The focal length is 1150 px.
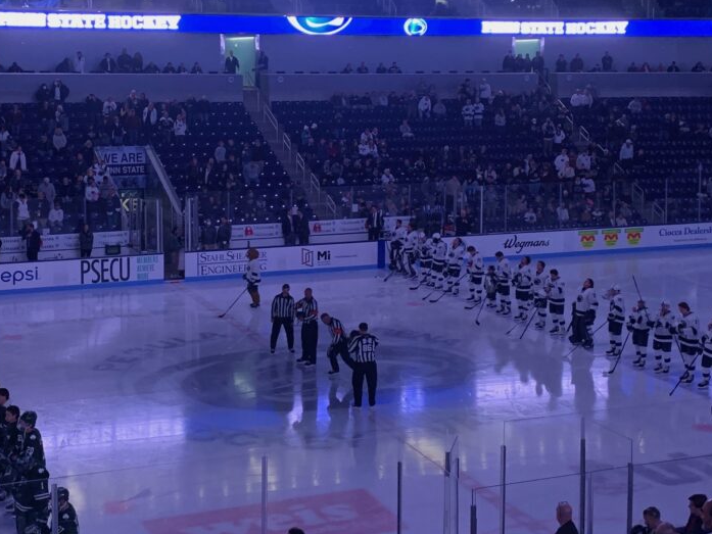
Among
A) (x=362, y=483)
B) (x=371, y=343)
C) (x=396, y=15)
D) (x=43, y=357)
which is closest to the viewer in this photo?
(x=362, y=483)

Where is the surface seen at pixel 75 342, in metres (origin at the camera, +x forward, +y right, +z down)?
(20.12, -4.91, 1.31)

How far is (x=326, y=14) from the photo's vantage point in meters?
33.4

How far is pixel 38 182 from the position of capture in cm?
2831

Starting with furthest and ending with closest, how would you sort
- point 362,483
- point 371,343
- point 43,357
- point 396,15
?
1. point 396,15
2. point 43,357
3. point 371,343
4. point 362,483

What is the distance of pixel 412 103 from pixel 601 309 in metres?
14.5

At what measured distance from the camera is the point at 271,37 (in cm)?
3812

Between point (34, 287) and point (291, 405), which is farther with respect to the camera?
point (34, 287)

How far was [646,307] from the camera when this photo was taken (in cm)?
1894

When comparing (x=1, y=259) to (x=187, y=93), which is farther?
(x=187, y=93)

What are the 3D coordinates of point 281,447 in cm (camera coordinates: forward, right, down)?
(1407, -91, 218)

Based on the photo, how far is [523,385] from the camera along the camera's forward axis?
676 inches

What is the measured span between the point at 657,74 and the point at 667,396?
89.3ft

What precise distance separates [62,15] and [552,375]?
18425mm

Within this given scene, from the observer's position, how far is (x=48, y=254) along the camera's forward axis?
26.1 meters

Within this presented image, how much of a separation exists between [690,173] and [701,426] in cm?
1968

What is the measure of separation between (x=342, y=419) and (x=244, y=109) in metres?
20.1

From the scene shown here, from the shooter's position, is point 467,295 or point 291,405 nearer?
point 291,405

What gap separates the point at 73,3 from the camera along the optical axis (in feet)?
101

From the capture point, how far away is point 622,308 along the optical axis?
1896cm

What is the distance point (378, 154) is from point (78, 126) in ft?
27.7

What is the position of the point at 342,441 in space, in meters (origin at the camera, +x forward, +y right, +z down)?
(14.32, -0.17, 2.14)

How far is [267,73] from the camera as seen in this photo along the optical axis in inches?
1415
